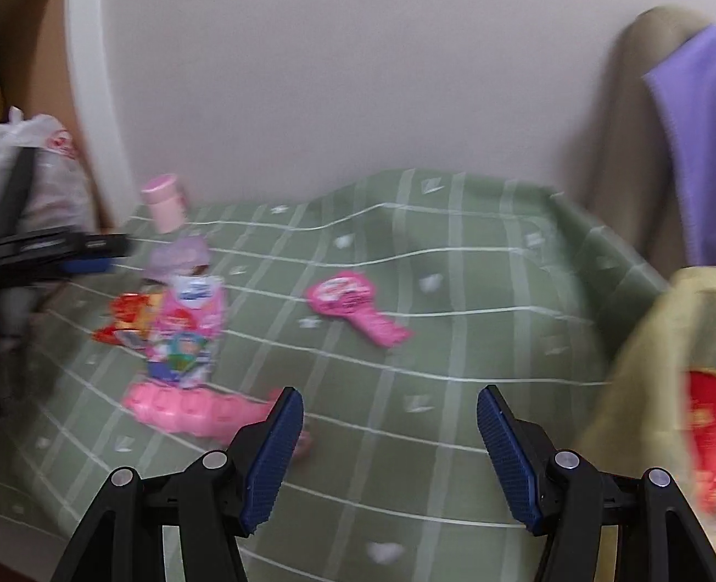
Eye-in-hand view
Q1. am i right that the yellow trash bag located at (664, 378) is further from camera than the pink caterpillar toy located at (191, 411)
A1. No

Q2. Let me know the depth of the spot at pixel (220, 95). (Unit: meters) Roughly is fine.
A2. Roughly 0.31 meters from the viewpoint.

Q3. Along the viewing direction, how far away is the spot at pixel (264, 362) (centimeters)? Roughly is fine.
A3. The spot at pixel (264, 362) sits about 25 centimeters away.

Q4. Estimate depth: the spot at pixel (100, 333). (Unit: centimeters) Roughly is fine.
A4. 25 centimeters, roughly.

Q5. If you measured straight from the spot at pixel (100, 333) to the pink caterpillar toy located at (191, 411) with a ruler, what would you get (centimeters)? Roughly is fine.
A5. My estimate is 15 centimeters.

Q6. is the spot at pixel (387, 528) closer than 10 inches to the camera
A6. Yes

